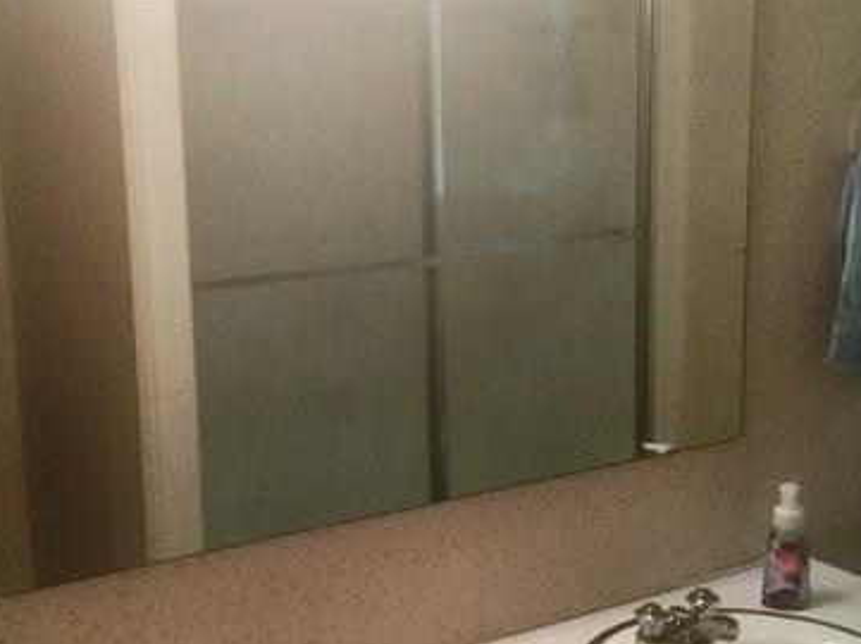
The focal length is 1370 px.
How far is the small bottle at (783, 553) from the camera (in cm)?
207.1
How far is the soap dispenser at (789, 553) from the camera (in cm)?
207.1
